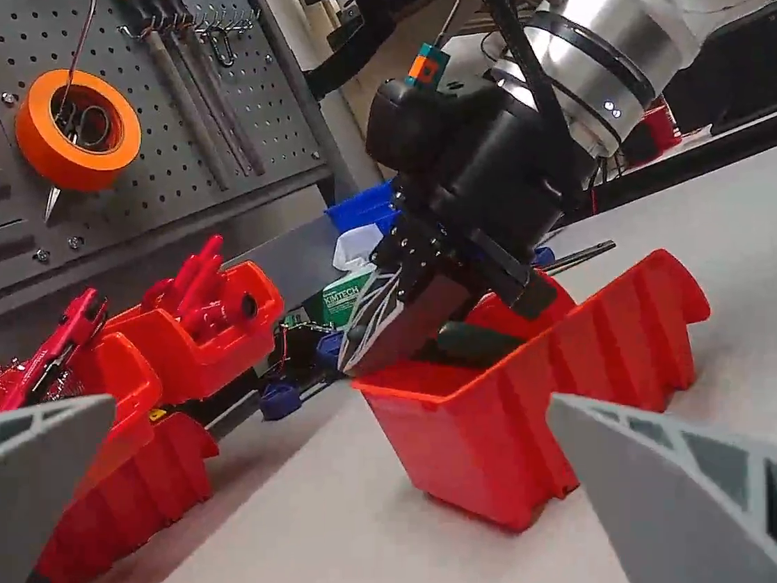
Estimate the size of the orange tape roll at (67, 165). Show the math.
Actual size ≈ 11.3 cm
Edge pixels: (27, 90), (123, 170)
Size in the image = sqrt((123 - 27)^2 + (170 - 90)^2) = 125 px
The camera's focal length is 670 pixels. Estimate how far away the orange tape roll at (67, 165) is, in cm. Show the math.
Depth = focal length * actual size / size in the image = 670 * 11.3 / 125 = 60.6 cm
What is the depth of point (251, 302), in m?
0.50
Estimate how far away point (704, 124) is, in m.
1.01
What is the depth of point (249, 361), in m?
0.51
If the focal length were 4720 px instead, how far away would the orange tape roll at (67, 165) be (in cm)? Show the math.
Depth = focal length * actual size / size in the image = 4720 * 11.3 / 125 = 426.7 cm
